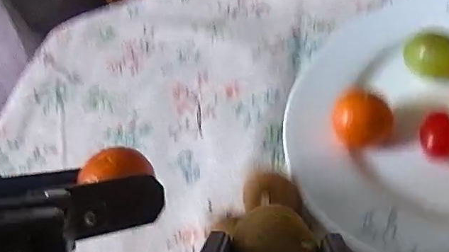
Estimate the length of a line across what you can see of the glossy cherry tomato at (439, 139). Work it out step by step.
Physical size: about 2.1 cm
Opposite edges: (439, 112), (439, 158)
Apparent size = 158 - 112 = 46 px
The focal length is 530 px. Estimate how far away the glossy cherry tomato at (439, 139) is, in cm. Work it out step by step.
Distance from the camera = focal length * physical size / apparent size = 530 * 2.1 / 46 = 24.2 cm
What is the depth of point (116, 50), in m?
0.418
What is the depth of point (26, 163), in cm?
34.5
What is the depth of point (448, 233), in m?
0.202
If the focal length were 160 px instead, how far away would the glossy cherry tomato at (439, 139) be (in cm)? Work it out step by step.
Distance from the camera = focal length * physical size / apparent size = 160 * 2.1 / 46 = 7.3 cm
